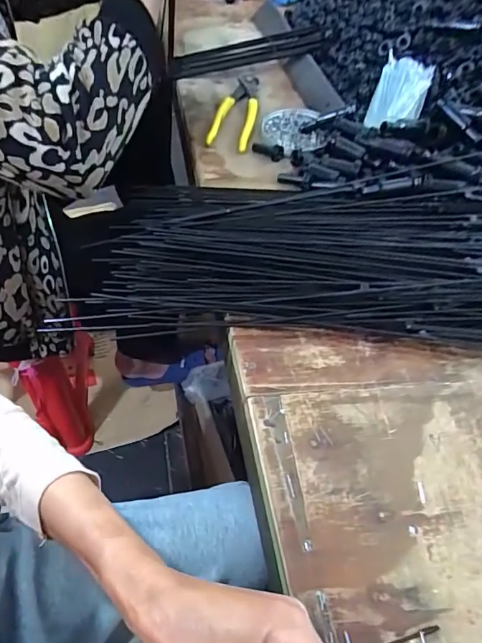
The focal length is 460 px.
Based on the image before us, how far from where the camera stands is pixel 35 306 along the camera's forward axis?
0.68 m

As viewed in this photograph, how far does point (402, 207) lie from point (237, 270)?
0.21 meters

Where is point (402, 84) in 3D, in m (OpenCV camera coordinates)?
(0.186, -0.282, 0.717)

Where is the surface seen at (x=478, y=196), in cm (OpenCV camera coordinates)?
(23.8, -11.6, 59.2)

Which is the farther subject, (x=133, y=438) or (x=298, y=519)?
(x=133, y=438)

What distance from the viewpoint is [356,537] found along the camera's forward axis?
1.140 ft

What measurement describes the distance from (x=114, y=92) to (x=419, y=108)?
411mm

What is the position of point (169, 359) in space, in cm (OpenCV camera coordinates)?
(-17.1, 10.1, 101.0)

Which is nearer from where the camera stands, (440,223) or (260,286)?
(260,286)

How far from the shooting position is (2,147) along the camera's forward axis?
0.43 metres

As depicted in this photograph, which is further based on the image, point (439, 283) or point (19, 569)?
point (439, 283)

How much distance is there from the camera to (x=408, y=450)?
40.6 cm

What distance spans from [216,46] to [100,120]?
17.01 inches

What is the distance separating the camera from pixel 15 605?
0.33 metres

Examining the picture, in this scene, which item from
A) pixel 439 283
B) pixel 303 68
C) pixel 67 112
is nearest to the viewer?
pixel 67 112

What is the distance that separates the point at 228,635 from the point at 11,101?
452mm

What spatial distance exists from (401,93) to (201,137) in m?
0.26

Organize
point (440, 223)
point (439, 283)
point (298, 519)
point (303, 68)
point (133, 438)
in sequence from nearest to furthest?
point (298, 519) < point (439, 283) < point (440, 223) < point (303, 68) < point (133, 438)

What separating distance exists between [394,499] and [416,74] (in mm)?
575

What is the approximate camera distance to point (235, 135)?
25.68 inches

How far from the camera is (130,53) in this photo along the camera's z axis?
0.48 metres

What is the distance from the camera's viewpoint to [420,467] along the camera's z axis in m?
0.40

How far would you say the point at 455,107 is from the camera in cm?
65.5
